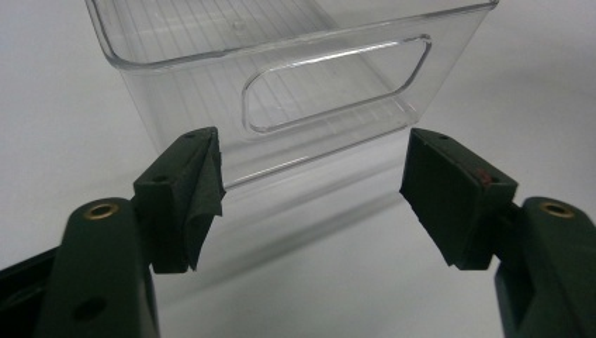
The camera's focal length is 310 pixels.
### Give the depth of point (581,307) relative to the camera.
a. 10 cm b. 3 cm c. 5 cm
c.

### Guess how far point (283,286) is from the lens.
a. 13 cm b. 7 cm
a.

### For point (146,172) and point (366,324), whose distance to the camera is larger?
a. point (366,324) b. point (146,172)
a.

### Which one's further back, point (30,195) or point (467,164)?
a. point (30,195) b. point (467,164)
a.

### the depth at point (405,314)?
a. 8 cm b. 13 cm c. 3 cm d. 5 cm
b.

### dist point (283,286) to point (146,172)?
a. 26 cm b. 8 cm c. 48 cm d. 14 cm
b.

